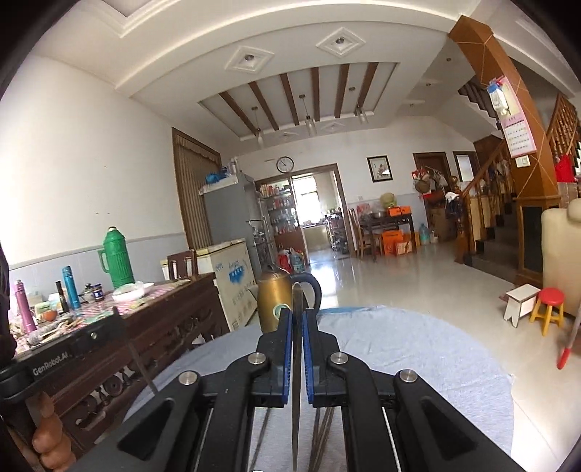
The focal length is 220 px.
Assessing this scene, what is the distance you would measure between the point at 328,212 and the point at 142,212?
378.6cm

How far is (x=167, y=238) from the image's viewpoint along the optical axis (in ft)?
6.920

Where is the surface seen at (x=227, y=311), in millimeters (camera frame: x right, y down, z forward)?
(-596, 500, 1890)

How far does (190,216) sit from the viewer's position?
8.660 feet

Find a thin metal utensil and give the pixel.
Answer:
(297, 418)

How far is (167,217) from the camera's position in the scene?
2.158 metres

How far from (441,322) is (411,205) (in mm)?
4577

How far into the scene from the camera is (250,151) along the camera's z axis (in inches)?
174.27

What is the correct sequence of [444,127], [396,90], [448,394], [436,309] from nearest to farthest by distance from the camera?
[448,394] < [436,309] < [396,90] < [444,127]

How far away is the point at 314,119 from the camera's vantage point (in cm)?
353.9

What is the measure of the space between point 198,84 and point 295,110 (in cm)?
180.7

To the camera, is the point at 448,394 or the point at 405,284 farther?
the point at 405,284

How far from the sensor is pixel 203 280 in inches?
36.23

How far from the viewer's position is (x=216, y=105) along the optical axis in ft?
7.965

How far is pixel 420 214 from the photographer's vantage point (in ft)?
14.199

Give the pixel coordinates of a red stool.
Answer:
[550, 309]

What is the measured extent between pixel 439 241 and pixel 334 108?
339.1 cm

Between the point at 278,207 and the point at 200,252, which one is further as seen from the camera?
the point at 278,207

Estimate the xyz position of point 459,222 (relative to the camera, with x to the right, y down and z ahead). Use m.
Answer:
(2.314, -0.468, 2.487)
